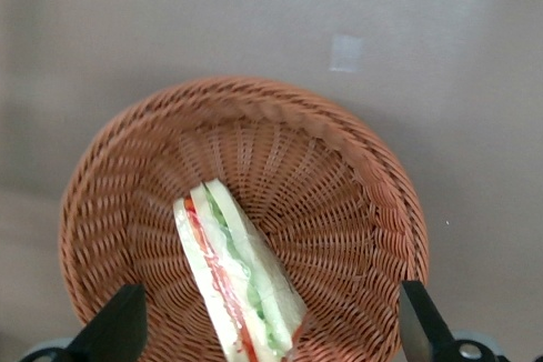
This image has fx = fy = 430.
Question: which way does the basket @ column 333, row 190 need to move to get to the sandwich? left or right?
Answer: left

Question: To head to the sandwich, should the basket @ column 333, row 190 move down or up in the image?
Answer: down

Question: Moving 20 cm along the pointing direction, do the gripper's fingertips overshoot the sandwich?
Answer: yes

